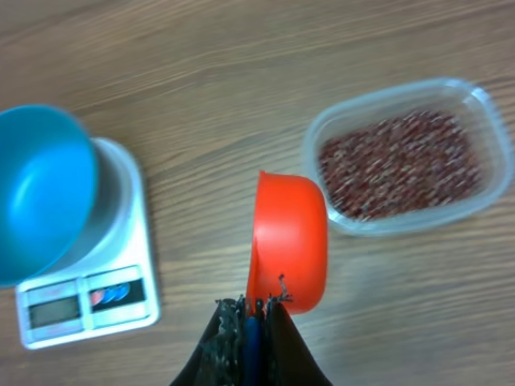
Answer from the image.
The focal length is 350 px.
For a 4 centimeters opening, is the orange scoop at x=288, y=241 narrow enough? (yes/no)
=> Yes.
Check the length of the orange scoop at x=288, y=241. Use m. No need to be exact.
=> 0.04
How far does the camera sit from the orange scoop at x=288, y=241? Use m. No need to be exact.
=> 0.12
